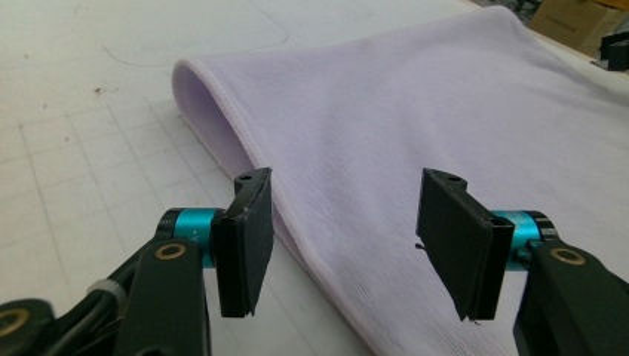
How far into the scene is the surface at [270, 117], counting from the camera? 7.2 inches
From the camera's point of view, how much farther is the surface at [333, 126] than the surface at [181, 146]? 1.0 inches
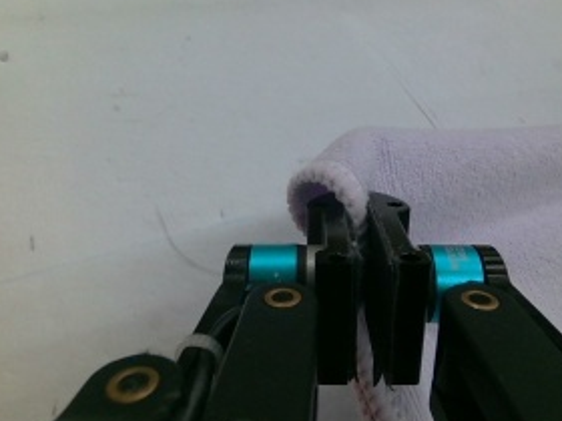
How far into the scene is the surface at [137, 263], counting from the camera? 6.2 inches
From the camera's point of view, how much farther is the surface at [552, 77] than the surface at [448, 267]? 7.6 inches
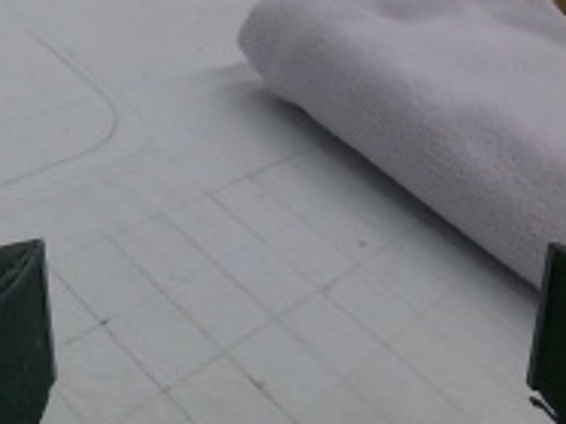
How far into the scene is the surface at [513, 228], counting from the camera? 8.1 inches
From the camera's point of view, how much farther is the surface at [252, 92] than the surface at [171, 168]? 2.1 inches
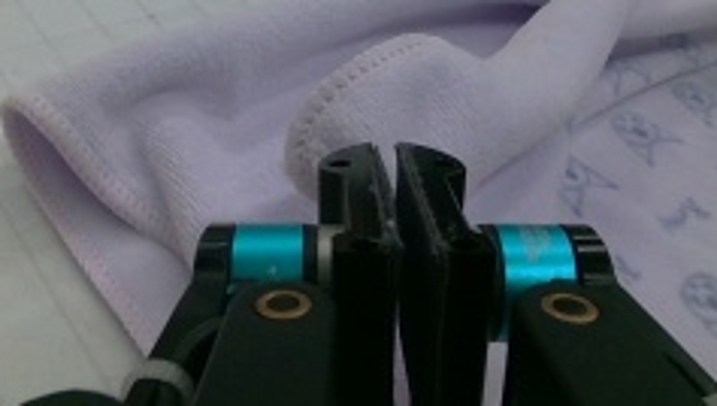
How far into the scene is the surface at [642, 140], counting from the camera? 10.8 inches
